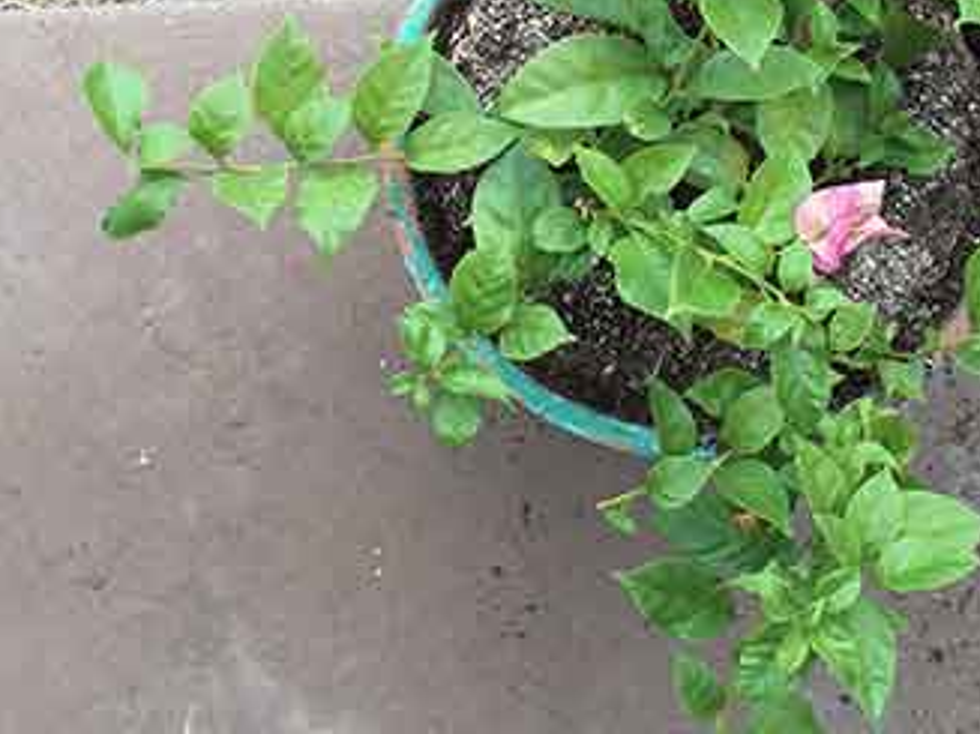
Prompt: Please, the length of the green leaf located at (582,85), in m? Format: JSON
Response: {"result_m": 0.08}

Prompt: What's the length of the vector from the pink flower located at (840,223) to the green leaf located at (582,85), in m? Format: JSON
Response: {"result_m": 0.15}

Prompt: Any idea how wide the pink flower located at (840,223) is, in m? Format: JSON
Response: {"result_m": 0.04}

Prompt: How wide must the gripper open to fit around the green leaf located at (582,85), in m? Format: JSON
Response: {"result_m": 0.05}

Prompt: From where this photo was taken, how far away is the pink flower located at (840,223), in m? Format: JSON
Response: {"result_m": 1.26}

